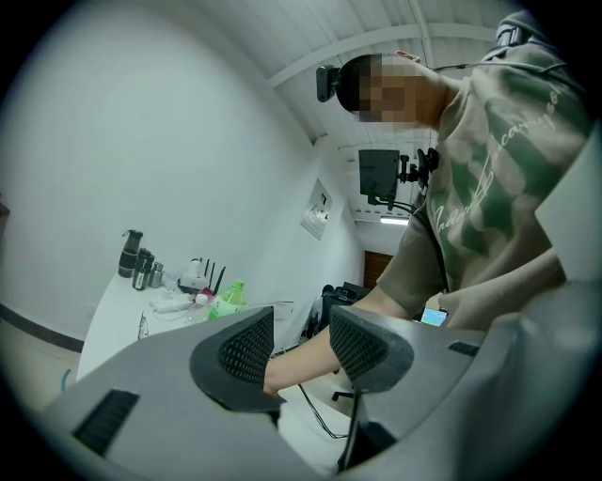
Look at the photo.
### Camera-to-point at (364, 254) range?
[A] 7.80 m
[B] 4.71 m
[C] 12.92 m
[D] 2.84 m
B

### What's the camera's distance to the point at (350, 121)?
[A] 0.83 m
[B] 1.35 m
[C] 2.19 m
B

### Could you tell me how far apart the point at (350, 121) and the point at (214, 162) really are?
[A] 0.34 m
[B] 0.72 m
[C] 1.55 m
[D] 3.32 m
C

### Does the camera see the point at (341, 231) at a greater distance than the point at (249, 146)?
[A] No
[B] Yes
B

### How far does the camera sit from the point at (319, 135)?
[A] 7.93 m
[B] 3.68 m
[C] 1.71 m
C

